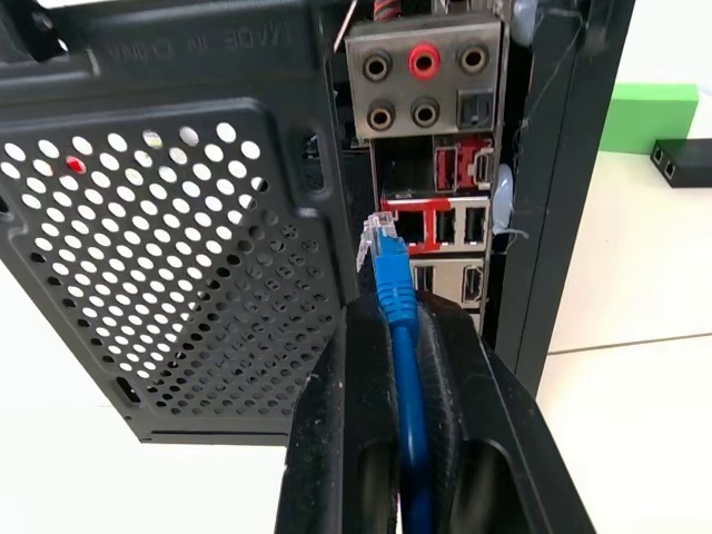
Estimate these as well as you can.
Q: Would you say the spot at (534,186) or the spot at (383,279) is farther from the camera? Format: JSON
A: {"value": "spot at (534,186)"}
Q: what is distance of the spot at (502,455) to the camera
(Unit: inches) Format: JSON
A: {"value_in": 2}
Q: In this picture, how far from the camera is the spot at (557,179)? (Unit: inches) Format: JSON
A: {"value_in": 5}
